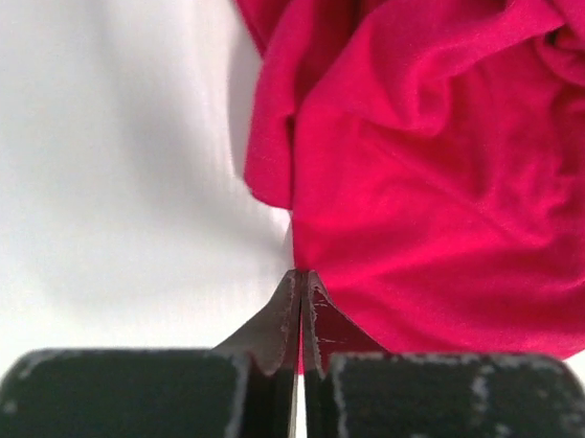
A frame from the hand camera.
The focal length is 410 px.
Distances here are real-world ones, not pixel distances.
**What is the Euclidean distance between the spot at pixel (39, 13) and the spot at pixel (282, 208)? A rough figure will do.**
93 millimeters

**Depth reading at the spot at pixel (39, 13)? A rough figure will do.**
121 millimeters

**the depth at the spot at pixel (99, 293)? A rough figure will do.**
148 millimeters

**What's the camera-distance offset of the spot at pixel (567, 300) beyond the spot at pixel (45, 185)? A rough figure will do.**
30 millimeters

